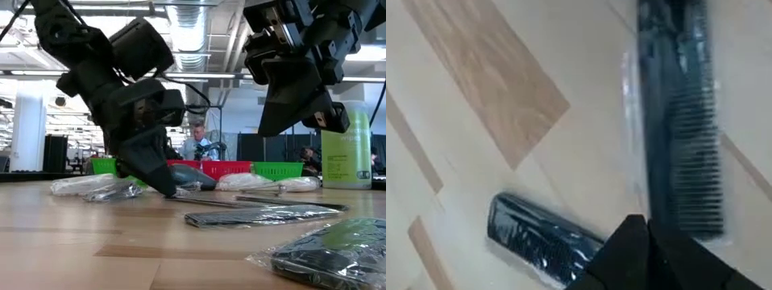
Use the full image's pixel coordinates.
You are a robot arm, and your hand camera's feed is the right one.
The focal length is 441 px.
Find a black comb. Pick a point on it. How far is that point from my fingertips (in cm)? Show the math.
Where the fingertips would meet: at (646, 232), depth: about 10.9 cm
Black comb: at (684, 115), depth: about 17.5 cm
Forward = object depth - fingertip depth = 17.5 - 10.9 = 6.6 cm
Right of the fingertips: about 2.1 cm
Down from the fingertips: about -3.5 cm
Distance = sqrt(forward^2 + right^2 + down^2) = sqrt(6.6^2 + 2.1^2 + (-3.5)^2) = 7.8 cm
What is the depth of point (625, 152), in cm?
18.8
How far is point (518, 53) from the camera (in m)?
0.217
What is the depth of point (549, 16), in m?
0.207
